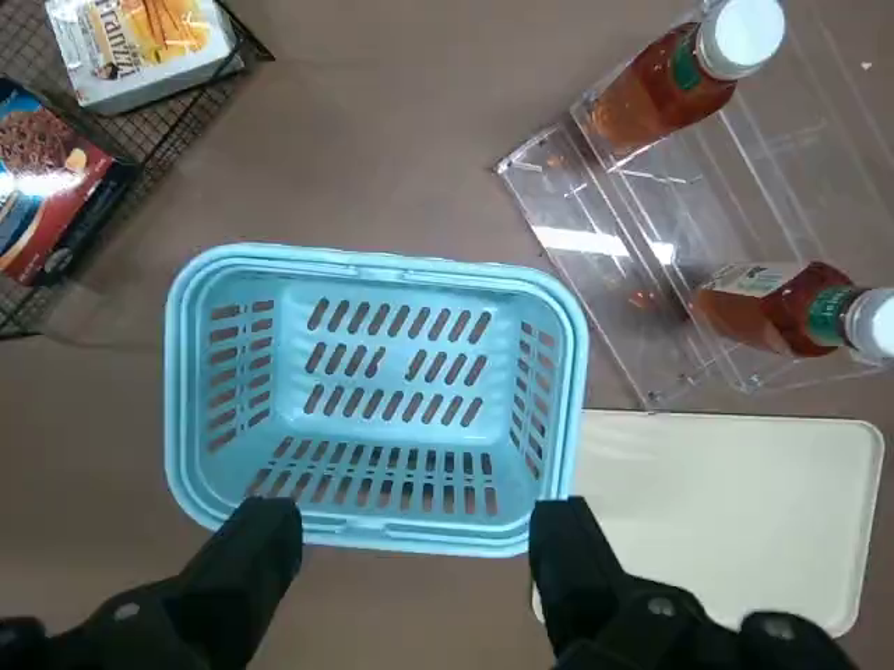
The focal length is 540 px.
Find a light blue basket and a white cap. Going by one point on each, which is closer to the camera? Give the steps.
Light blue basket: pixel (396, 394), depth: about 59.6 cm
White cap: pixel (741, 35), depth: about 28.5 cm
Comparison: 28.5 < 59.6
Closer: white cap
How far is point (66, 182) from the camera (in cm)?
50.9
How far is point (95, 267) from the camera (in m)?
0.580
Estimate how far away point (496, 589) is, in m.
0.632
